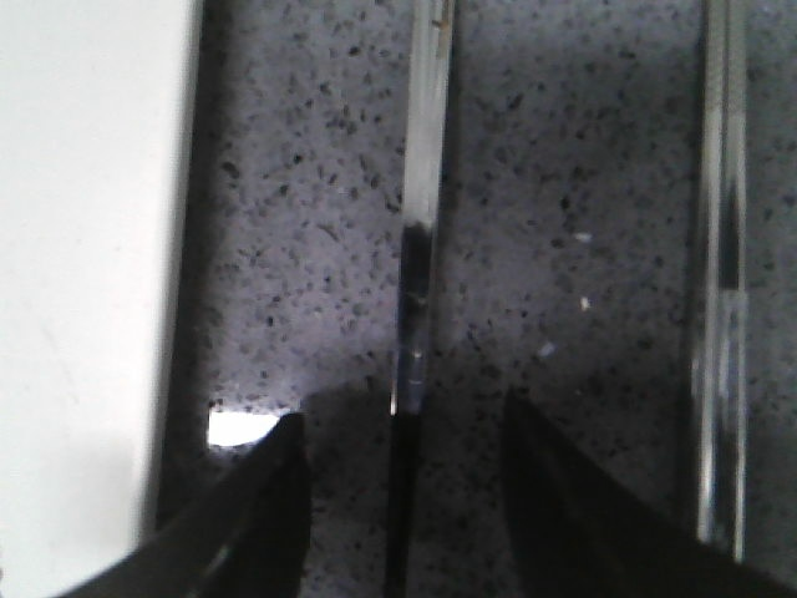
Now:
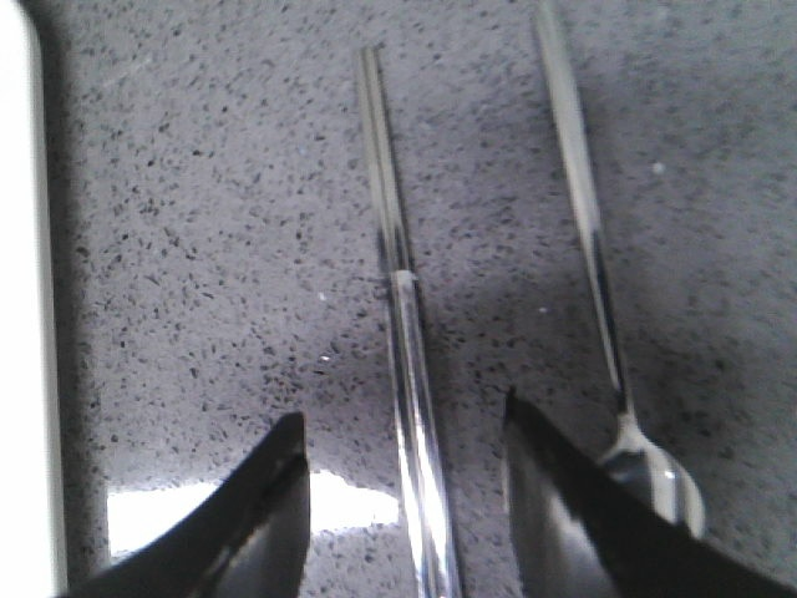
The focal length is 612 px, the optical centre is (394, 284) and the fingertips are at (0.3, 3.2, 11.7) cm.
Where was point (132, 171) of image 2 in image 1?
[325, 58]
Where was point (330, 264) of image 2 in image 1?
[607, 254]
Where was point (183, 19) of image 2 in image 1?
out of view
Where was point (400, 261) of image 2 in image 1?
[730, 274]
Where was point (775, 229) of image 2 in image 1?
out of view
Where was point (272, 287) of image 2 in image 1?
[510, 272]
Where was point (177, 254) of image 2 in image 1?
[373, 200]
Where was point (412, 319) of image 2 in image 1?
[738, 363]
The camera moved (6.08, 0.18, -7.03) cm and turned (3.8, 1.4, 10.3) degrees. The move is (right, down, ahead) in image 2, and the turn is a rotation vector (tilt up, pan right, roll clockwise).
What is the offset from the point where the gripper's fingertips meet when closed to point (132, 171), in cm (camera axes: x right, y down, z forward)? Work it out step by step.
Same point in image 1: (325, 58)
Lens distortion: small
Corrected for the turn = (325, 58) rotated by (-3.8, -1.4, -10.3) degrees = (276, 119)
Shift in x = 276 - 132 = 144 px
Pixels from centre = 276 - 394 = -118 px
Depth = (focal length * move right - pixels from centre * move ahead) / shift = (612 * 6.08 - (-118) * (-7.03)) / 144 = (3720.96 - 829.54) / 144 = 2891.42 / 144 = 20.1 cm
Right of the camera = (x - centre x) * depth / focal length = (132 - 394) * 20.1 / 612 = -8.6 cm
Down from the camera = (y - centre y) * depth / focal length = (171 - 284) * 20.1 / 612 = -3.7 cm
Offset = (right, down, depth) - fingertips = (-8.6, -3.7, 20.1) - (0.3, 3.2, 11.7) = (-8.9, -6.9, 8.4) cm
Between the fingers? no
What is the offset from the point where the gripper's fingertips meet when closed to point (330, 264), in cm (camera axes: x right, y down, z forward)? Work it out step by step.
Same point in image 1: (607, 254)
Lens distortion: small
Corrected for the turn = (607, 254) rotated by (-3.8, -1.4, -10.3) degrees = (585, 259)
Shift in x = 585 - 330 = 255 px
Pixels from centre = 585 - 394 = 191 px
Depth = (focal length * move right - pixels from centre * move ahead) / shift = (612 * 6.08 - 191 * (-7.03)) / 255 = (3720.96 - (-1342.73)) / 255 = 5063.69 / 255 = 19.9 cm
Right of the camera = (x - centre x) * depth / focal length = (330 - 394) * 19.9 / 612 = -2.1 cm
Down from the camera = (y - centre y) * depth / focal length = (264 - 284) * 19.9 / 612 = -0.7 cm
Offset = (right, down, depth) - fingertips = (-2.1, -0.7, 19.9) - (0.3, 3.2, 11.7) = (-2.4, -3.9, 8.2) cm
Between the fingers? no
